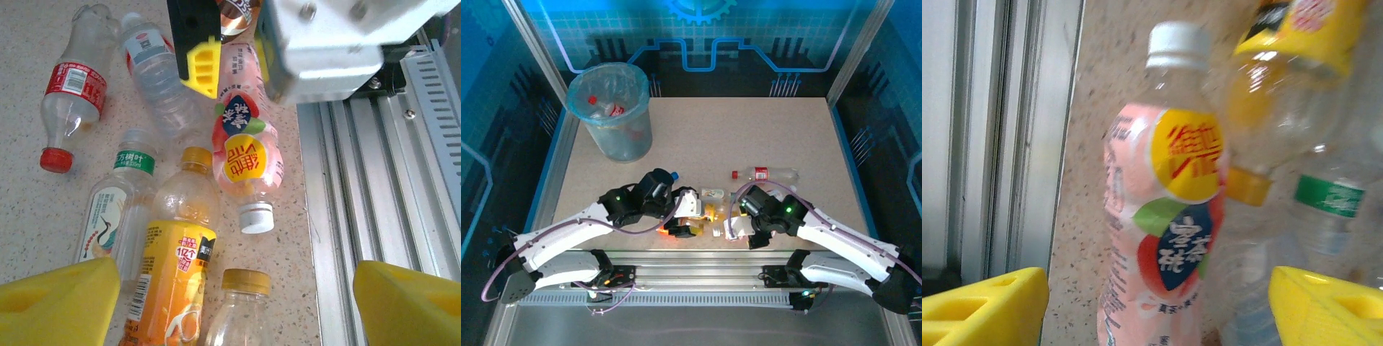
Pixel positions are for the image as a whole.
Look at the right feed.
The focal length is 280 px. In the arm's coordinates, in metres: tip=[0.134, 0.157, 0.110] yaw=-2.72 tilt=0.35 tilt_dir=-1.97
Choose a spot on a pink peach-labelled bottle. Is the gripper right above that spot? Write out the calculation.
Pink peach-labelled bottle: pixel (1163, 216)
Going straight down, the gripper lands at: (1134, 232)
Gap right in the picture: about 0.013 m
Gap up in the picture: about 0.009 m
Picture right, in the arm's axes = (cos(yaw), sin(yaw)) = (cos(-2.72), sin(-2.72)) = (-0.912, -0.409)
Picture up, in the arm's axes = (-sin(yaw), cos(yaw)) = (0.409, -0.912)
Move = gap right * picture right + gap up * picture up = 0.013 * (-0.912, -0.409) + 0.009 * (0.409, -0.912) = (-0.008, -0.014) m
Target = tip + move = (0.134, 0.157) + (-0.008, -0.014) = (0.126, 0.143) m
Length of the move = sqrt((-0.008)^2 + (-0.014)^2) = 0.016 m
Lined up (within 0.02 m)? 0.016 < 0.02, so yes
